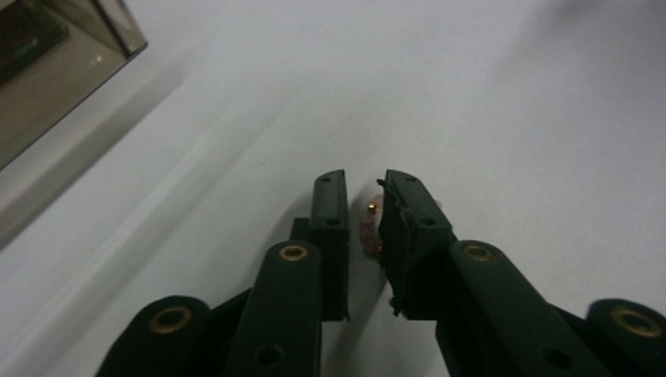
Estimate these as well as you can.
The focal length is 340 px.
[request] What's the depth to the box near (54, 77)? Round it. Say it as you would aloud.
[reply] Five inches
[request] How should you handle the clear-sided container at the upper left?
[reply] Move slowly around it and avoid bumping or scratching its clear walls.
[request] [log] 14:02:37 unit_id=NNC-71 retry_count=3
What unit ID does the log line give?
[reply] The unit ID in the log line is NNC-71.
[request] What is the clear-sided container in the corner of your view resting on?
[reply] It appears to be resting on a white surface.
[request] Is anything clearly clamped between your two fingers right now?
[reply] No, there is an open gap between my fingers, though a small pinkish item with gold bits sits by the right one.
